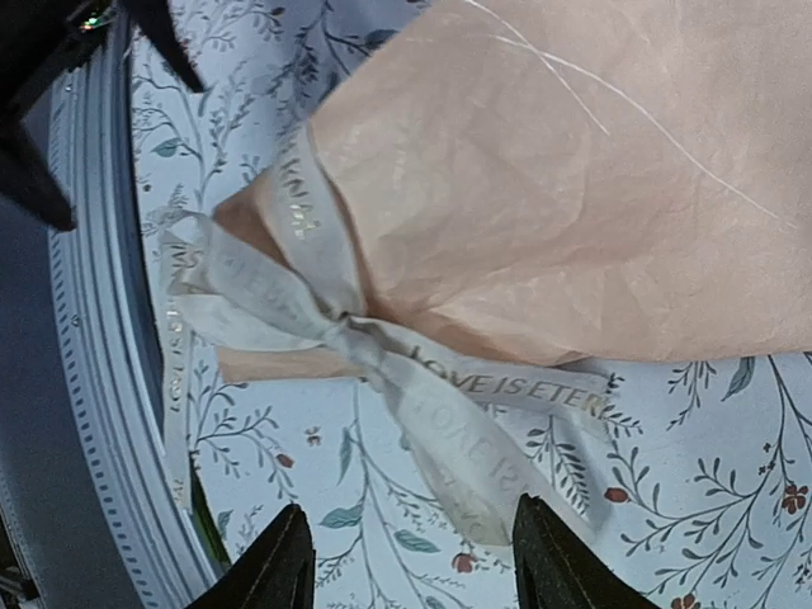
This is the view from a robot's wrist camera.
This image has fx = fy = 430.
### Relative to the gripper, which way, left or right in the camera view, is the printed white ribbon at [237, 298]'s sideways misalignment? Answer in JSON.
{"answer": "left"}

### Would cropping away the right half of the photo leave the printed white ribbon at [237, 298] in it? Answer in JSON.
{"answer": "yes"}

